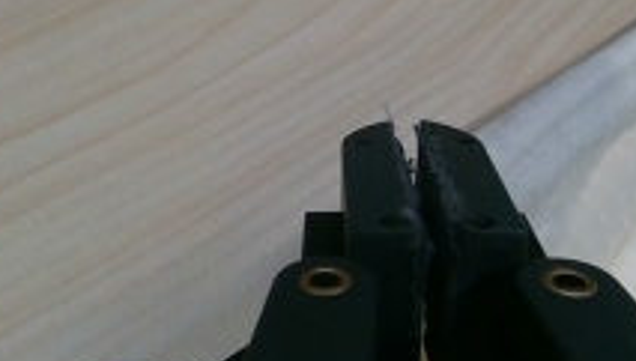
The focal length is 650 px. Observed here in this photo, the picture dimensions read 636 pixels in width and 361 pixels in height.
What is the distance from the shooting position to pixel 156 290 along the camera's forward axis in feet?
0.538

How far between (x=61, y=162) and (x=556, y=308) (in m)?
0.152

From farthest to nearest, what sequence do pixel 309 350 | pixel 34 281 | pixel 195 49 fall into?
1. pixel 195 49
2. pixel 34 281
3. pixel 309 350

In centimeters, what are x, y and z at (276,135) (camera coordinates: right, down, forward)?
(-1.2, -1.3, 19.2)

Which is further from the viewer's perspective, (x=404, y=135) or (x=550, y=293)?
(x=404, y=135)

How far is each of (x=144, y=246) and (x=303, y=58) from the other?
3.10 inches

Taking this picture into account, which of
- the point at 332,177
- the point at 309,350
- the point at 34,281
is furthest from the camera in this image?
the point at 332,177

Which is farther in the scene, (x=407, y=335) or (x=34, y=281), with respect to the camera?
(x=34, y=281)

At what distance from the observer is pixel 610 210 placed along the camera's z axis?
0.182 m

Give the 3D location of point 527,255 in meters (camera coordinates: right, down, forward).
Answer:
(0.025, 0.009, 0.077)

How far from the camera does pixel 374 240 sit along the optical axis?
0.077 meters

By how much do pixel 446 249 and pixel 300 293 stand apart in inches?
0.79

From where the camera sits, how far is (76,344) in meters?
0.156

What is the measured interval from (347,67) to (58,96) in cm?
8.9

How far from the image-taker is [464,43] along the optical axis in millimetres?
216

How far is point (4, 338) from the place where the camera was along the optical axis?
15.6 centimetres

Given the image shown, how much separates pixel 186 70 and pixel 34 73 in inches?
1.80

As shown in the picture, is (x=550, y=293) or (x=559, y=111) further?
(x=559, y=111)

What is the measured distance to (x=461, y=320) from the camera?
0.078m

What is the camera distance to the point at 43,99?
19.4 centimetres

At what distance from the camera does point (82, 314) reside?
0.160m

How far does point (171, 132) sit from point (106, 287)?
49 mm

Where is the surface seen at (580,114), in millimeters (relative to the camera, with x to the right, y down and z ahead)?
(80, -20, 192)
